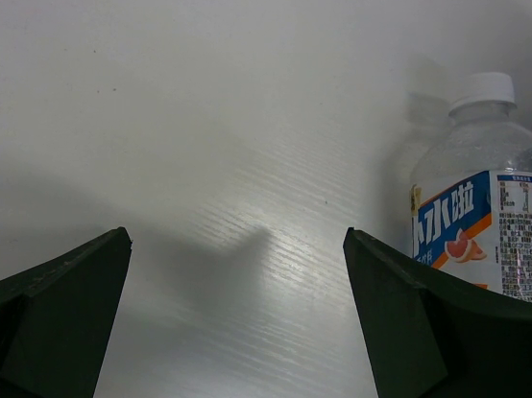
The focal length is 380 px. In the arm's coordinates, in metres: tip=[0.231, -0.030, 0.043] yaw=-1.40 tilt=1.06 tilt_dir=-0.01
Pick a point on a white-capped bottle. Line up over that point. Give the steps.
White-capped bottle: at (484, 183)
Spot straight below the gripper: (213, 240)
Gap right in the picture ≈ 0.112 m
Gap up in the picture ≈ 0.023 m
Picture right, in the arm's axes = (cos(yaw), sin(yaw)) = (cos(-1.40), sin(-1.40)) = (0.170, -0.985)
Picture up, in the arm's axes = (-sin(yaw), cos(yaw)) = (0.985, 0.170)
Move = gap right × picture right + gap up × picture up = 0.112 × (0.170, -0.985) + 0.023 × (0.985, 0.170) = (0.042, -0.106) m
Target = tip + move = (0.231, -0.030) + (0.042, -0.106) = (0.273, -0.136) m
Length of the move = √(0.042² + (-0.106)²) = 0.114 m
Lined up already (within 0.02 m)? 0.114 ≥ 0.02, so no
